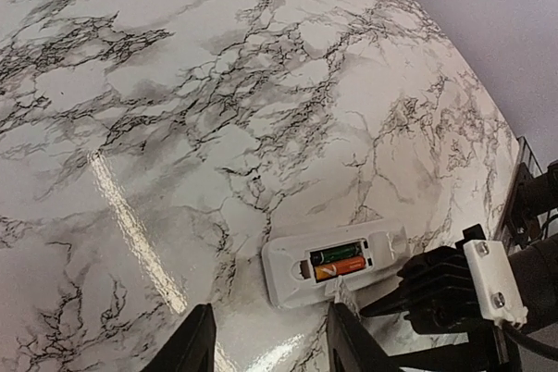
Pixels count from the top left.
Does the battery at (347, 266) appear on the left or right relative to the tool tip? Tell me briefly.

right

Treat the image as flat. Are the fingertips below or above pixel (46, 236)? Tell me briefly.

In the image, the fingertips are below pixel (46, 236).

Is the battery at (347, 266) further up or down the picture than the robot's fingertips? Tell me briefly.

In the picture, the battery at (347, 266) appears further up.

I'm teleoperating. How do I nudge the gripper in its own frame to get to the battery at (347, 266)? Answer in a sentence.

Shift 5.5 cm right, 6.8 cm down and 9.4 cm forward.

